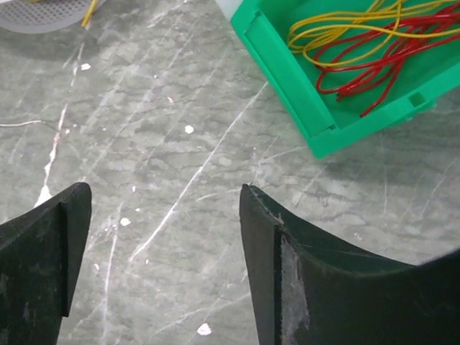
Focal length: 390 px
Query: Looking at this frame, should the TCP go left to align with the perforated spool at 22,16?
(a) No
(b) Yes
Result: (b) Yes
Query: Along the gripper's pointing direction, would the perforated spool at 22,16 lie beyond a 7 inches advance?
(a) Yes
(b) No
Result: (a) Yes
